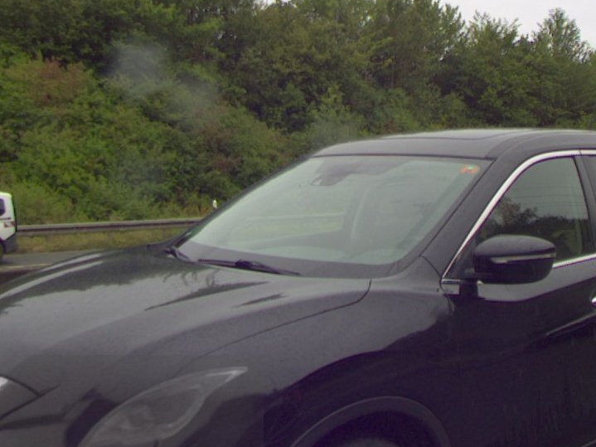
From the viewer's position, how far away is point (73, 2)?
33.1 m

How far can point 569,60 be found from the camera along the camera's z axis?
183ft

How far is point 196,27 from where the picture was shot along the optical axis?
123 feet

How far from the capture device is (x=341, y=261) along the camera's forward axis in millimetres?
4484

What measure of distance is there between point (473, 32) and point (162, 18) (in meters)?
30.5

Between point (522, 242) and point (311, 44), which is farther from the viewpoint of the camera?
point (311, 44)

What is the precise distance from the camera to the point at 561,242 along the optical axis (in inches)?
146

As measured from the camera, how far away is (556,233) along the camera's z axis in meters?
3.81

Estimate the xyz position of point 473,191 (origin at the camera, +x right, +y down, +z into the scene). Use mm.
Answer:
(685, -118, 3196)

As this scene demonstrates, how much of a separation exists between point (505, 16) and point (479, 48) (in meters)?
3.15

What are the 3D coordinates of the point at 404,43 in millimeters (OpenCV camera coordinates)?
(6244, -10154, 47511)

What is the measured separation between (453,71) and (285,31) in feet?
52.0

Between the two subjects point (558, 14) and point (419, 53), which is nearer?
point (419, 53)

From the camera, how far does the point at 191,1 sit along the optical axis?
38.2 m

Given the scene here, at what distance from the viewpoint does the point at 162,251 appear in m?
3.60

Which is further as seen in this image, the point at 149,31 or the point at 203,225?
the point at 149,31

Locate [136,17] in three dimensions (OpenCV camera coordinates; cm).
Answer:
(-694, -853, 3497)

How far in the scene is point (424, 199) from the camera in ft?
14.6

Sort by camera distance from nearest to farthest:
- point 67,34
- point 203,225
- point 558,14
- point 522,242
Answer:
point 522,242, point 203,225, point 67,34, point 558,14

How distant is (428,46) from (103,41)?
23756mm

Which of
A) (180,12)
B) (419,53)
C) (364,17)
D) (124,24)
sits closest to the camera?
(124,24)

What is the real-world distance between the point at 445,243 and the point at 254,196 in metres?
0.98

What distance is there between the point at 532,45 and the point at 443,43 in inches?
306
